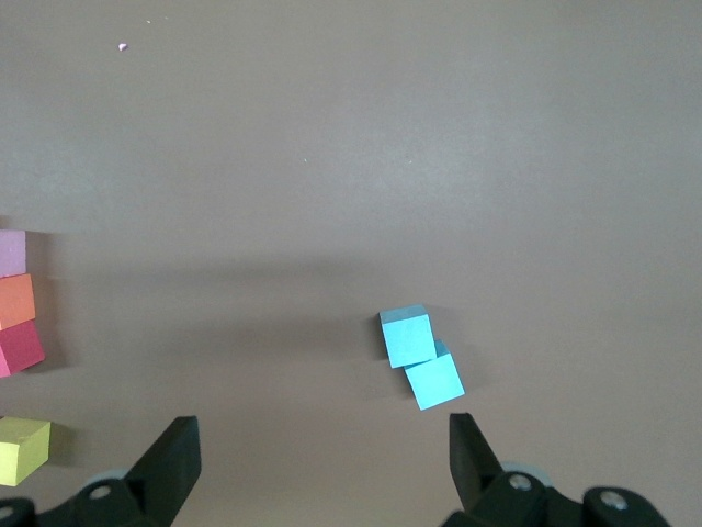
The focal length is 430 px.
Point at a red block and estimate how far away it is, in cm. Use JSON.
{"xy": [20, 346], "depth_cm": 55.7}
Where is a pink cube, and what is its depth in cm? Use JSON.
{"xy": [13, 240], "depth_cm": 57.0}
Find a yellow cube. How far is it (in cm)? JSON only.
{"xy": [23, 436], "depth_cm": 56.7}
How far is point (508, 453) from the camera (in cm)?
60.7
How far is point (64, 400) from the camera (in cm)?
60.1
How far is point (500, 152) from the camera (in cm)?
55.2
